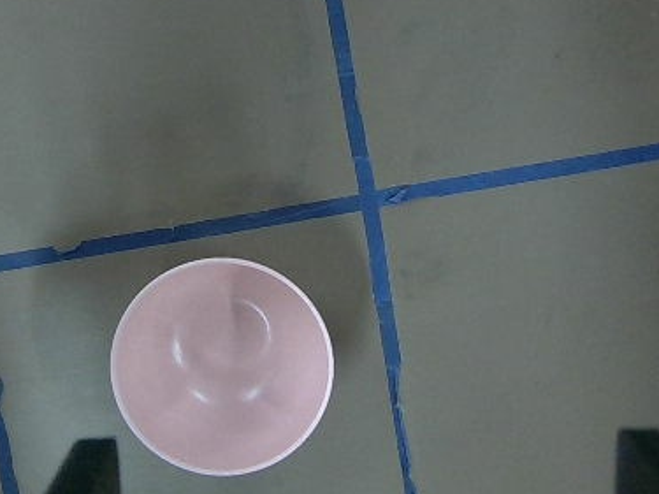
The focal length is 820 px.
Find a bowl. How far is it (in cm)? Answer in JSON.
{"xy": [222, 354], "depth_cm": 49.3}
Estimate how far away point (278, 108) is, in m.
0.480
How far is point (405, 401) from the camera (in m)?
0.494
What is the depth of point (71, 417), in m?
0.495
